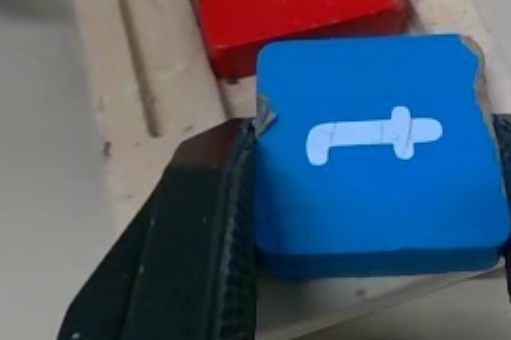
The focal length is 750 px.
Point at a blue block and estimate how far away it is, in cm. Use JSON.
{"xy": [378, 183], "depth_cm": 8.8}
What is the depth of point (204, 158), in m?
0.083
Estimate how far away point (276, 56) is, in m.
0.099
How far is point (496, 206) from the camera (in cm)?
8.7
